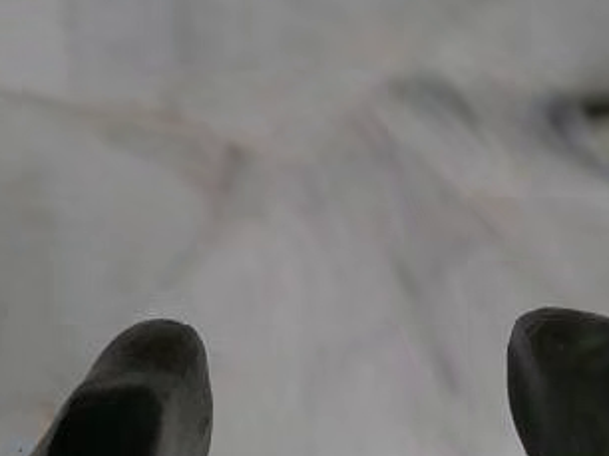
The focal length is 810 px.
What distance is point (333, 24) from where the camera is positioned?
84.0 cm

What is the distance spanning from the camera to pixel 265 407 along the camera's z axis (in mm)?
669

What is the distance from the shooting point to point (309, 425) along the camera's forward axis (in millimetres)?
666

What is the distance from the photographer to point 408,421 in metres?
0.67

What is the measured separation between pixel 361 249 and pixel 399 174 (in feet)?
0.30

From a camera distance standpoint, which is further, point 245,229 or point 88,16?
point 88,16

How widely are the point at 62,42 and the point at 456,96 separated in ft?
1.32

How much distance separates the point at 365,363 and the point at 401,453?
0.08 metres

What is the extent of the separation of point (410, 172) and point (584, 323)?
0.68 m

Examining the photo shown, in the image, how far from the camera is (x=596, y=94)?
832mm

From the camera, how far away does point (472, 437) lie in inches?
26.35

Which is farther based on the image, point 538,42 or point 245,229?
point 538,42

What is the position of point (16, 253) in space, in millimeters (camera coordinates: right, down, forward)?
(-265, 25, 730)

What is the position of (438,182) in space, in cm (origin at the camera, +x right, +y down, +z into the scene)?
(12.6, -4.2, 76.7)

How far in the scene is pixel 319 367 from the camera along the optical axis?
680mm

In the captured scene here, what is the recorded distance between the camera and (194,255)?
71.8cm

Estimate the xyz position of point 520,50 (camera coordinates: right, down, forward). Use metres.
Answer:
(0.221, -0.180, 0.843)

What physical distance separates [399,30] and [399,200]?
0.650 ft

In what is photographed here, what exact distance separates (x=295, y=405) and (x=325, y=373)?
3.7cm

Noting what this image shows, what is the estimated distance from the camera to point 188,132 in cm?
78.7
